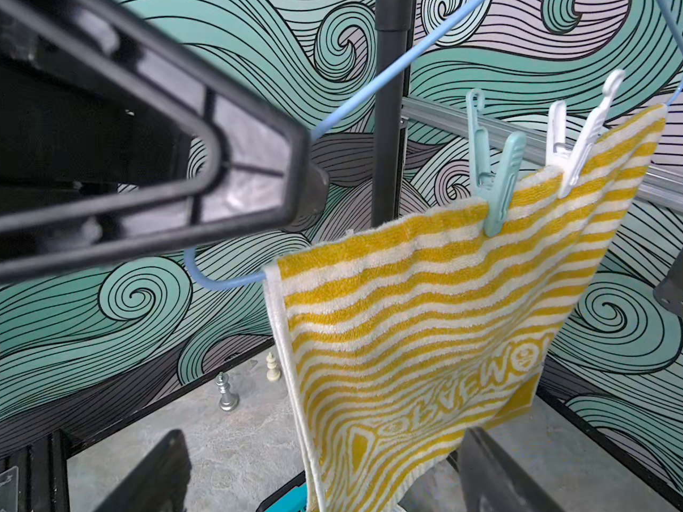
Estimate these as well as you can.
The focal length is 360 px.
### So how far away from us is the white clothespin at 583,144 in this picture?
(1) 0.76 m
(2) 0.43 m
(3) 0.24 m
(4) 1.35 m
3

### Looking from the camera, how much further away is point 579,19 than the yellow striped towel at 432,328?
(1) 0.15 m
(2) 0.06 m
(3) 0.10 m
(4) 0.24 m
4

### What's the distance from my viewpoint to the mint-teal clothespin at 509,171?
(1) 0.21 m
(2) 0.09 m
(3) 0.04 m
1

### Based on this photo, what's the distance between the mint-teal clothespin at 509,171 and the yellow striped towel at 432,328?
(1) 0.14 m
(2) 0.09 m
2

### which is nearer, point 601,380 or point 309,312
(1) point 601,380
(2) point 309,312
2

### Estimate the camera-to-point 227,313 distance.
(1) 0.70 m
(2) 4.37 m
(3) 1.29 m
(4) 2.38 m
1

